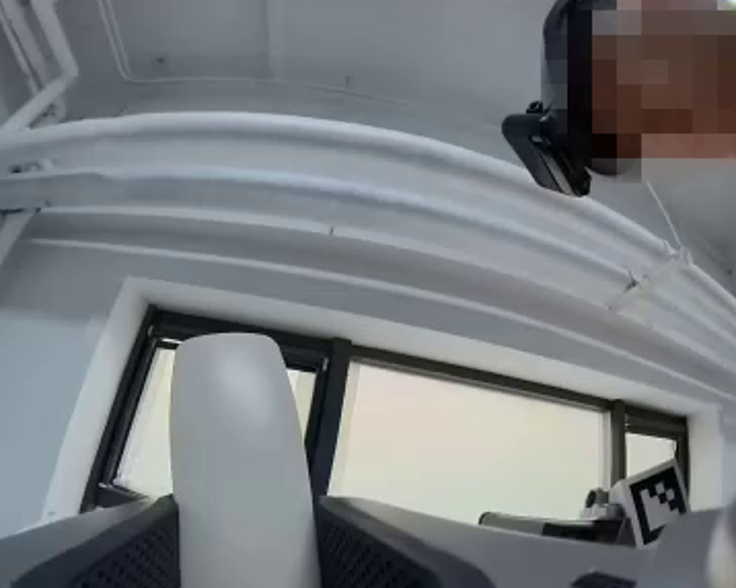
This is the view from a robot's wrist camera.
### Judge whether the spot at (243, 214) lies more than 70 centimetres away from the camera. Return a boolean.
true

### Depth-wise, which is further back, the spot at (282, 274) or the spot at (186, 153)?
the spot at (282, 274)

### Work out how far the spot at (107, 441) is from the camera's viewpoint. [centimeters] A rough figure will do. Don't use digits.
eighty-eight centimetres

### Quick one: depth of the spot at (397, 266)? [centimeters] A rough figure will do. Don't use digits.
one hundred thirty-three centimetres

### From where this photo was taken, how far away is the spot at (323, 288)? [centimeters] A rough figure will do. Don't use digits.
one hundred twenty centimetres

### Where along the depth axis is the spot at (54, 91), counting from the camera? [centimeters] A rough figure will do. Don't use digits.
ninety-one centimetres

